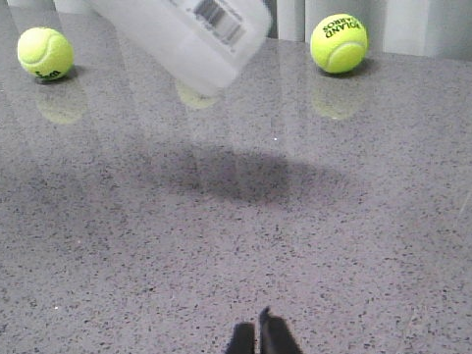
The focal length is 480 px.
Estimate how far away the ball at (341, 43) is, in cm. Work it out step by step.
Actual span ≈ 6.6 cm
Edge pixels: (310, 43), (367, 43)
Span in the image = 367 - 310 = 57 px
Depth = focal length * actual span / span in the image = 480 * 6.6 / 57 = 55.6 cm
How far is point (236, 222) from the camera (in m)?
0.388
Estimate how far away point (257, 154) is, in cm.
46.9
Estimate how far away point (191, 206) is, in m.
0.410
